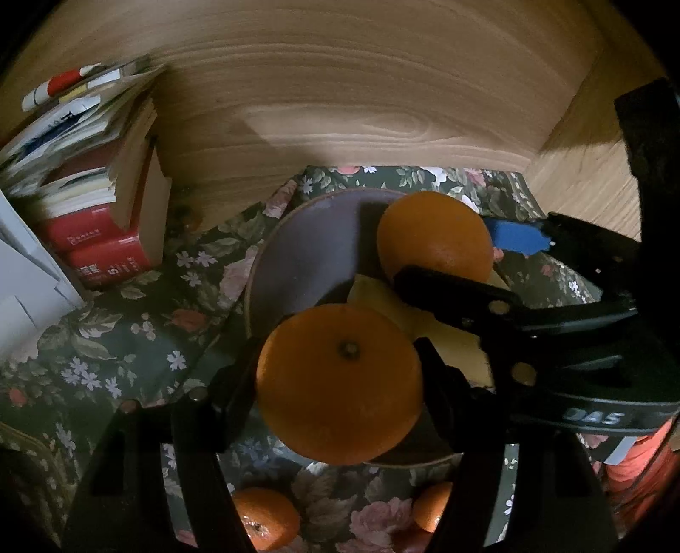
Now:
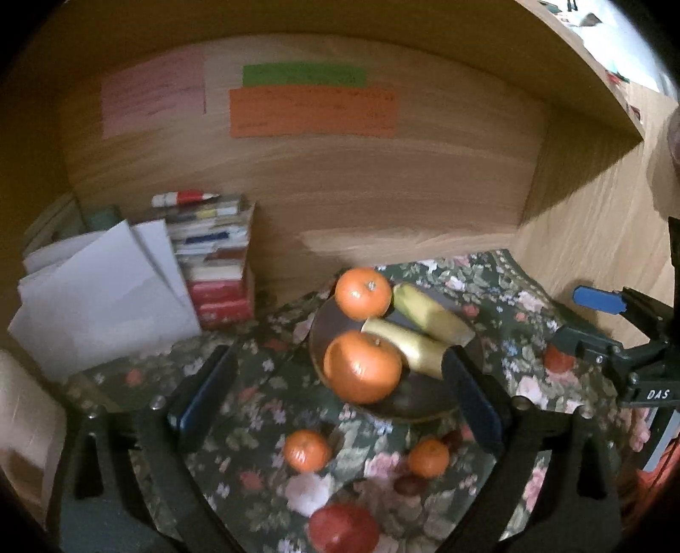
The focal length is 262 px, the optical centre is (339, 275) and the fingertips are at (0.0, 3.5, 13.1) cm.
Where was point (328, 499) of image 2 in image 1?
out of view
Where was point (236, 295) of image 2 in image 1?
[119, 231]
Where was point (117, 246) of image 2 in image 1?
out of view
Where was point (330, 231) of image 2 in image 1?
[293, 108]
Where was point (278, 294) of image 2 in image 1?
[205, 210]
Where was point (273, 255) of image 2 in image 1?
[201, 145]
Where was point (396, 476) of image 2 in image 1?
[395, 529]
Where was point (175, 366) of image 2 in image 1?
[50, 373]
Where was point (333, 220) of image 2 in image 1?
[299, 90]
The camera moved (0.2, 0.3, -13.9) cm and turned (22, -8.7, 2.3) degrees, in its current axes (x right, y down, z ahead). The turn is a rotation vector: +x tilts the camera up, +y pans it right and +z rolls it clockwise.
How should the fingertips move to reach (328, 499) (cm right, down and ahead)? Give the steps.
In image 1: out of view, so can't triangulate
Depth by eye ≈ 14.8 cm
Right of the camera ≈ -0.9 cm
Down from the camera ≈ 17.5 cm
Offset = (right, down, depth) - fingertips = (-0.9, 17.5, 14.8) - (0.0, 3.5, 13.1) = (-0.9, 14.0, 1.7) cm
Would closing now pinch that exact spot? no
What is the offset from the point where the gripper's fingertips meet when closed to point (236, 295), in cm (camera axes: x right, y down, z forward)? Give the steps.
In image 1: (119, 231)
Lens distortion: too large to triangulate
Depth by eye ≈ 26.4 cm
Right of the camera ≈ -11.0 cm
Down from the camera ≈ 2.2 cm
Offset = (right, down, depth) - fingertips = (-11.0, 2.2, 26.4) - (0.0, 3.5, 13.1) = (-11.0, -1.3, 13.3) cm
Would closing now pinch that exact spot? no
